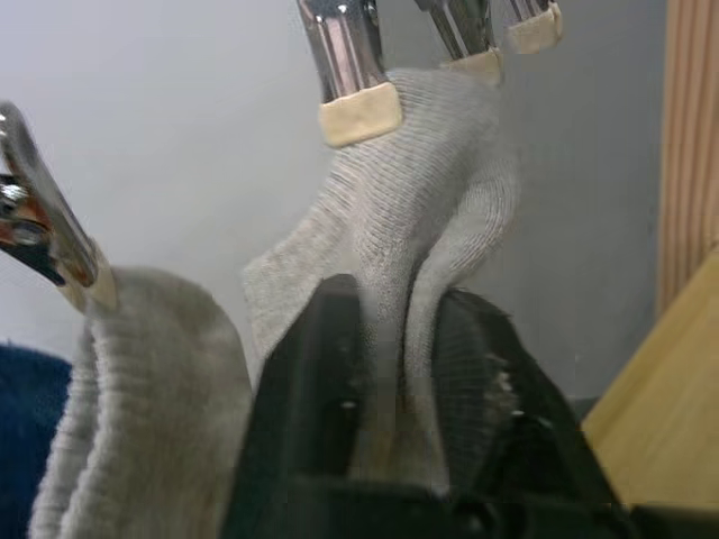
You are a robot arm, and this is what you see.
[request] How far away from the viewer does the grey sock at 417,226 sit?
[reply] 94 millimeters.
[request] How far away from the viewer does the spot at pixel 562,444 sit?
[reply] 63 millimeters.
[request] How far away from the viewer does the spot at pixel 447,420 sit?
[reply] 80 millimeters.
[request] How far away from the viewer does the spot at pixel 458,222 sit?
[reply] 98 millimeters.
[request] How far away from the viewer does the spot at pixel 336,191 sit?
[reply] 106 millimeters.
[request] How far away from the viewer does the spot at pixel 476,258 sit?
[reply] 93 millimeters.
